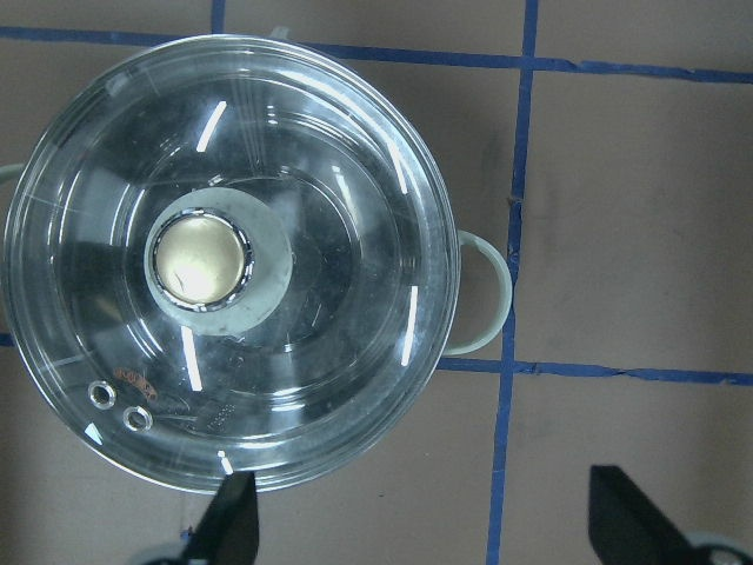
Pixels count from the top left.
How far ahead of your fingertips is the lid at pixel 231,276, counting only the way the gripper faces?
78 mm.
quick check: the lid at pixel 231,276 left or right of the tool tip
Left.
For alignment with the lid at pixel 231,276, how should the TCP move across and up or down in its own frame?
Left 76 mm / up 55 mm.
